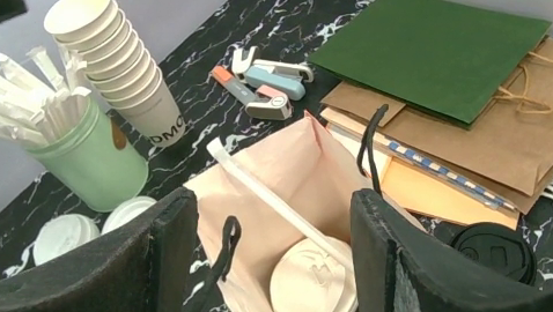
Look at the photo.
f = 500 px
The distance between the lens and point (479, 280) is 7.9 cm.
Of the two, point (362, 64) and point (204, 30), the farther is point (204, 30).
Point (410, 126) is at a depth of 62.2 cm.
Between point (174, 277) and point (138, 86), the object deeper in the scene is point (138, 86).
